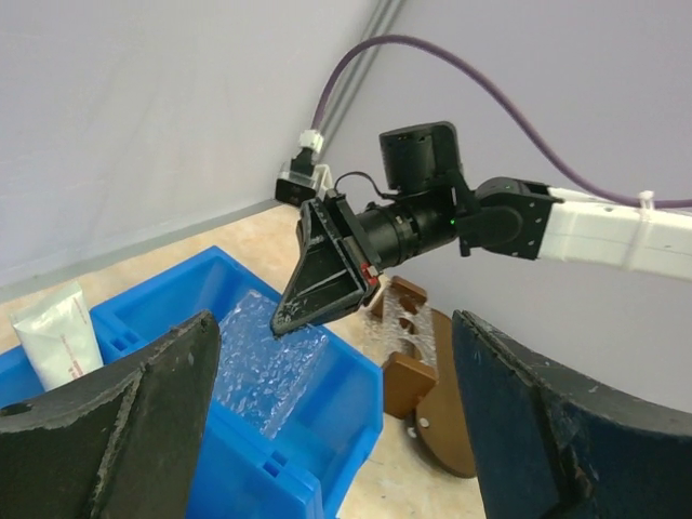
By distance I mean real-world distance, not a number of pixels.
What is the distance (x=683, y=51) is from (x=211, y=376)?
2.627 feet

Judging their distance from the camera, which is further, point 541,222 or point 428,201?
point 428,201

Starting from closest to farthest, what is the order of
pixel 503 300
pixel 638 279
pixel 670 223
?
pixel 670 223 → pixel 638 279 → pixel 503 300

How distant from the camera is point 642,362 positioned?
79.8 cm

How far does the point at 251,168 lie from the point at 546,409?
2.397ft

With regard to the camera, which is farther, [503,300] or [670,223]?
[503,300]

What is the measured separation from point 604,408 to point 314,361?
0.347 m

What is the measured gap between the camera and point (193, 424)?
12.0 centimetres

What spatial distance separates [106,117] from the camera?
45.5 centimetres

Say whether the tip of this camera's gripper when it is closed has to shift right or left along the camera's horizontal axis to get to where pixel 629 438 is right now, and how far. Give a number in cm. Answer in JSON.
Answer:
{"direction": "right", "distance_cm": 4.0}

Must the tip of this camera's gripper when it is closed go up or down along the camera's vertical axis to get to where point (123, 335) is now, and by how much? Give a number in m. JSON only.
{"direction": "down", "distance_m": 0.036}

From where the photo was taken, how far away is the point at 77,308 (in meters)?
0.314

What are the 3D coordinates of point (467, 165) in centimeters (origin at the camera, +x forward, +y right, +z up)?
(81.9, 21.1, 16.3)

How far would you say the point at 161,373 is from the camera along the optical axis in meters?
0.100

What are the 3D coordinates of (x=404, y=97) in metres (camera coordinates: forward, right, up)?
(0.825, 0.103, 0.285)

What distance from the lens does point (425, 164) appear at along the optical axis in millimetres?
417

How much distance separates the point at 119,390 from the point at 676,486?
8.4 cm

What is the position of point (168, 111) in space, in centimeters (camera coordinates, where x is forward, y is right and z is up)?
(52.3, -20.2, 16.7)

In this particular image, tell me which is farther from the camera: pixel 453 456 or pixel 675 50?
pixel 675 50

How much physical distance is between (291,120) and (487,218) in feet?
1.570

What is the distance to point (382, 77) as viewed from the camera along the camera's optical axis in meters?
0.831

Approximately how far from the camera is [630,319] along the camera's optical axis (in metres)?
0.785

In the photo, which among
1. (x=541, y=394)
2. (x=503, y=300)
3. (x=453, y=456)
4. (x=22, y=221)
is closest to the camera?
(x=541, y=394)

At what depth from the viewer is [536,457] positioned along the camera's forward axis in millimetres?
86

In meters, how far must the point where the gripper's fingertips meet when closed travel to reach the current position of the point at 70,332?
0.244

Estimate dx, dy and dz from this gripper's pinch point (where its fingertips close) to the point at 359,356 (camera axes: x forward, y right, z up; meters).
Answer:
(0.312, 0.017, -0.076)

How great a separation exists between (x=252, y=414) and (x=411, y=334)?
0.990ft
